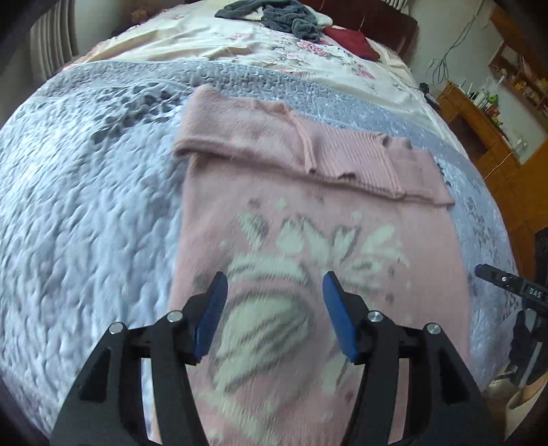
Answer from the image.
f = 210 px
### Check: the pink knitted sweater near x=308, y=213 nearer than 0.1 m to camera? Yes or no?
No

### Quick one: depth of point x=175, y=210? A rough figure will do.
Close to 0.19 m.

